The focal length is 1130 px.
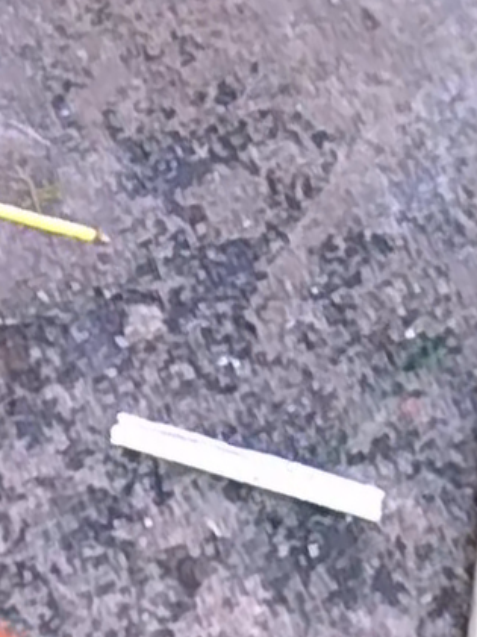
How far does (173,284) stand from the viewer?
0.76 m

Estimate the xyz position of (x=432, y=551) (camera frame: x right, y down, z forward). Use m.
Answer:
(0.117, 0.142, 0.726)

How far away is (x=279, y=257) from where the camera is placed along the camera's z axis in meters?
0.77

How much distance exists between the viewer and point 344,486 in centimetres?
72.9

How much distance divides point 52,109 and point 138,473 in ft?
0.88

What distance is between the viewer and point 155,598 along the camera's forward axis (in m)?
0.70

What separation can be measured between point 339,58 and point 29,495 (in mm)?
374

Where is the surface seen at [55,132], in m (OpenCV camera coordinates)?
(-0.130, -0.132, 0.787)

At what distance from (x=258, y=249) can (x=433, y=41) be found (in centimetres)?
20.2

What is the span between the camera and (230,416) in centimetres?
74.0

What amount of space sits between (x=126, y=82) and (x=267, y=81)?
101mm

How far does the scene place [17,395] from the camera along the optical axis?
737 millimetres

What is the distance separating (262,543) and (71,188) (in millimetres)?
269

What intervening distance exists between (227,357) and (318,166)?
0.495ft

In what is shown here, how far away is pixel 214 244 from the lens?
77.4cm

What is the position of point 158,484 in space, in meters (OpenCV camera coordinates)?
(-0.052, 0.104, 0.722)

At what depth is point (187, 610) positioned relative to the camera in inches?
27.64

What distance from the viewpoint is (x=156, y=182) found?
78.3cm
